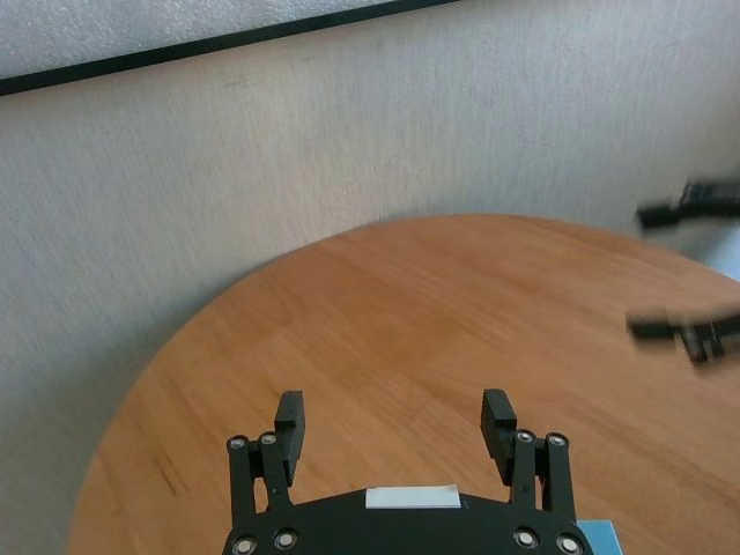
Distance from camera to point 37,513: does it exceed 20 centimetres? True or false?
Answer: True
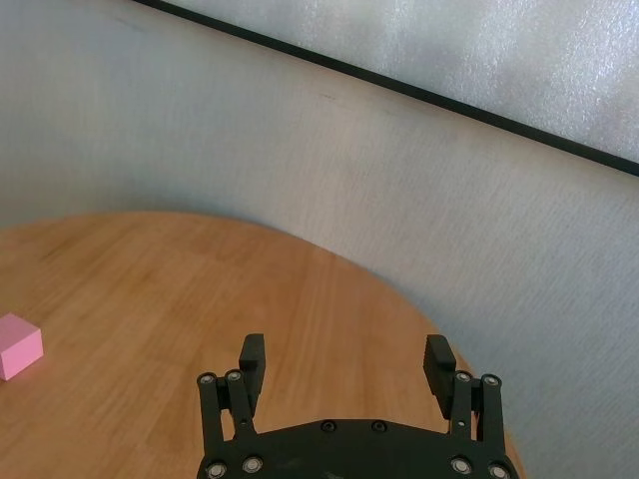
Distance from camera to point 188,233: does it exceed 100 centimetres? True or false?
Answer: False
